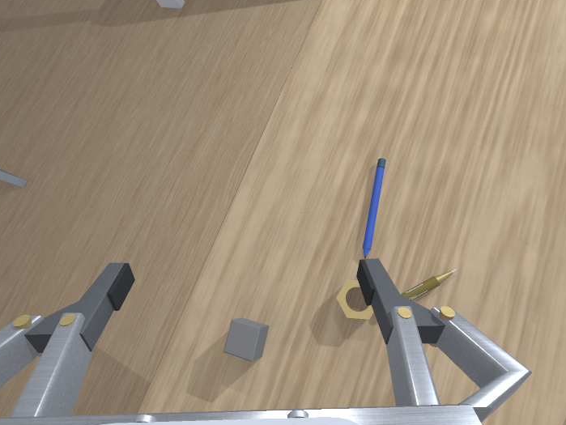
Prompt: Which one is more in the foreground, the cube located at column 246, row 339 or the surface at column 88, row 267? Use a full sentence.
Response: For the cube located at column 246, row 339 versus the surface at column 88, row 267, closer to the camera is the cube located at column 246, row 339.

Prompt: For this image, determine the depth of the nut located at column 344, row 305. Use a full sentence.
Response: From the lens, the nut located at column 344, row 305 is about 0.306 m away.

Prompt: Work out how far the pen located at column 427, row 286 is from the camera's viewpoint. Use a full sentence.
Response: The z-distance from the camera to the pen located at column 427, row 286 is 0.301 m.

Prompt: How far into the scene is the surface at column 265, row 83, counting from the camera? Use a full sentence.
Response: The camera sees the surface at column 265, row 83 at a depth of 1.566 m.

